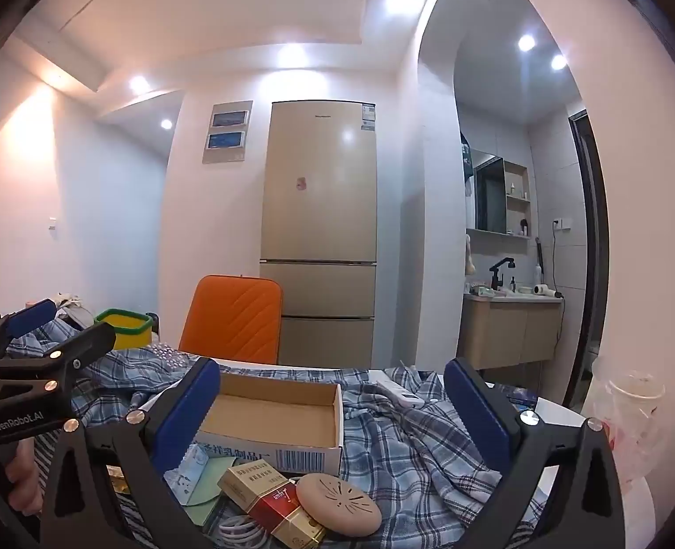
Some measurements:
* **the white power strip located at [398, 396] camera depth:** 14.9 inches
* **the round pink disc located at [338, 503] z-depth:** 6.3 inches
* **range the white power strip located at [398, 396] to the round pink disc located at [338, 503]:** 9.4 inches
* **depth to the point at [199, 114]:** 63.5 inches
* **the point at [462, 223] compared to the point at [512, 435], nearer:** the point at [512, 435]
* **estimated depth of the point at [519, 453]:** 1.9 inches
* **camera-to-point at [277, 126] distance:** 45.2 inches
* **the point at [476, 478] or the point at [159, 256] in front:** the point at [476, 478]
